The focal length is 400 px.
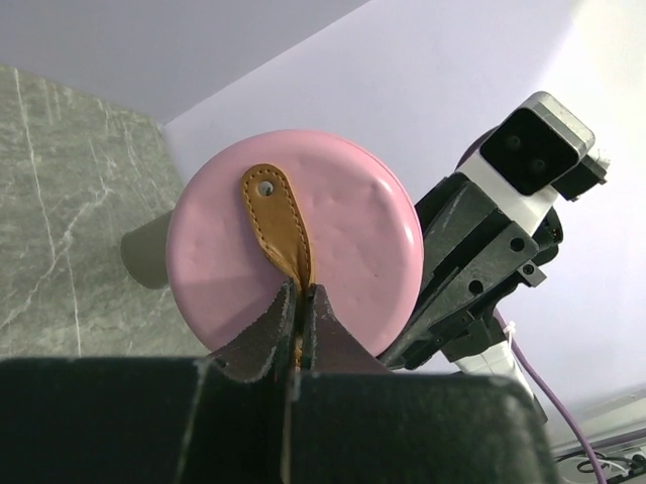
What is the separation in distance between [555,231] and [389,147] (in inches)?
23.68

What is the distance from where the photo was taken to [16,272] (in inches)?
17.51

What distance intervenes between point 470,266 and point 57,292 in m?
0.492

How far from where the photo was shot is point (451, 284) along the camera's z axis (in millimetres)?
195

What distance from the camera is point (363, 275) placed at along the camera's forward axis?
0.158m

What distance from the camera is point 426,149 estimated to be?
83.1 cm

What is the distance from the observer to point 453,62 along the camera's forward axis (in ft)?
2.643

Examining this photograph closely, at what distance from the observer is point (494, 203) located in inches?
8.22

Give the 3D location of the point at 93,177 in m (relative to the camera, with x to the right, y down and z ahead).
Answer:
(-0.366, -0.107, 0.629)

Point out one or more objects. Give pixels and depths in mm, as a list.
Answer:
- pink lid (354, 252): 155 mm

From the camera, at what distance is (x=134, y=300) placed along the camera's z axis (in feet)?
1.955

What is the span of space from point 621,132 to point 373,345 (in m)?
0.859

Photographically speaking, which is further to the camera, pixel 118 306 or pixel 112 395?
pixel 118 306

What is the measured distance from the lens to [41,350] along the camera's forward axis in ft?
1.421

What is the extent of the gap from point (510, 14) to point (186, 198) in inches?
34.62

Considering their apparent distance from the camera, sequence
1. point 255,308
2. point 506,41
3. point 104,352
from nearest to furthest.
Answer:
point 255,308
point 104,352
point 506,41

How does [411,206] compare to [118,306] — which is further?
[118,306]

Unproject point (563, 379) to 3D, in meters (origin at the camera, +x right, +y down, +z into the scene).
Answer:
(0.506, 0.283, 0.817)
